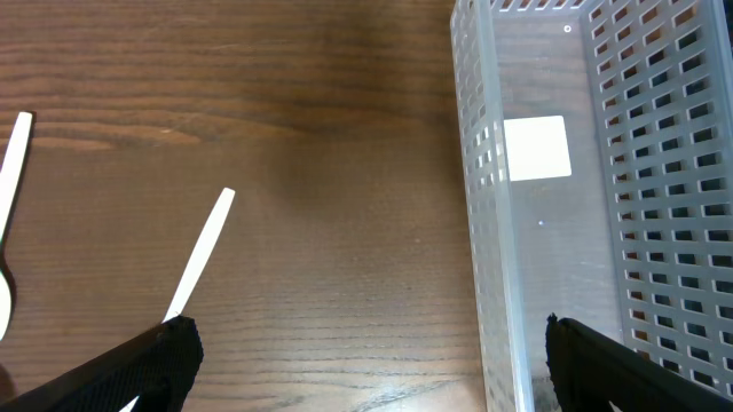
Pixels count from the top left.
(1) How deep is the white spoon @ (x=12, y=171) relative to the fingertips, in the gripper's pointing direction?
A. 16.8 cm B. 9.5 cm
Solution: A. 16.8 cm
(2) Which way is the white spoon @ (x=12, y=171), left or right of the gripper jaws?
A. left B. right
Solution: A. left
